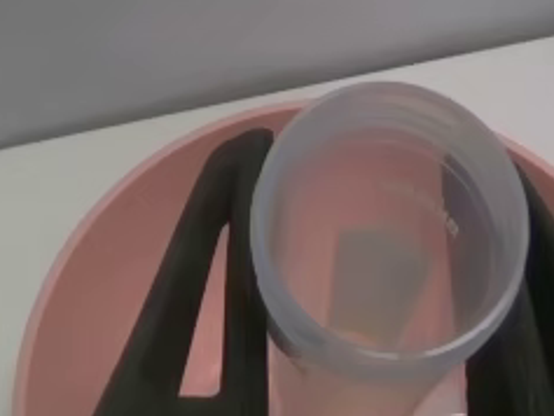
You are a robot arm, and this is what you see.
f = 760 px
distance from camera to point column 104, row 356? around 19.7 cm
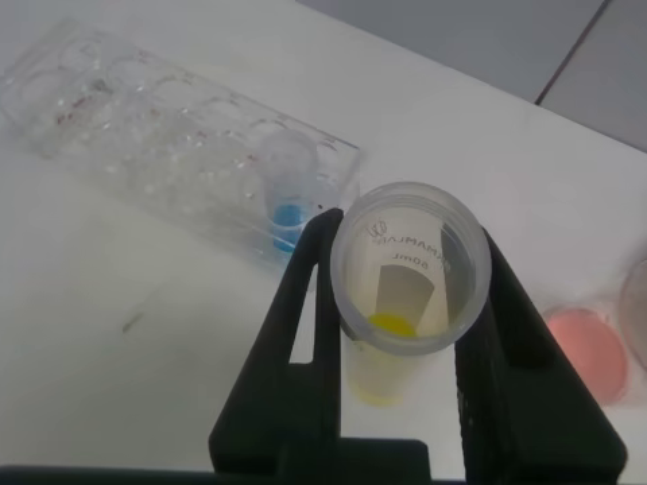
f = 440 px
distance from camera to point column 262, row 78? around 39.5 cm
